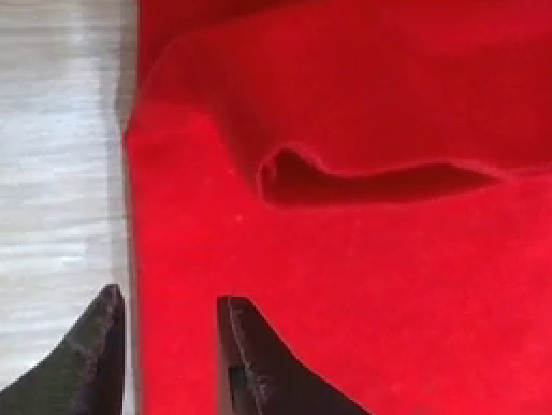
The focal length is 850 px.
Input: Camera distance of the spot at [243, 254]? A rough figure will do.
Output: The camera is 0.21 m from the spot at [243, 254].
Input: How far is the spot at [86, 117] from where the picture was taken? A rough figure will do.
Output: That's 0.19 m.
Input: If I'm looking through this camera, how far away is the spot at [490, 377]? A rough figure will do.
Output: I'd estimate 0.26 m.
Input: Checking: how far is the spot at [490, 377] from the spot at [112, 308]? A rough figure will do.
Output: Straight line: 0.16 m.
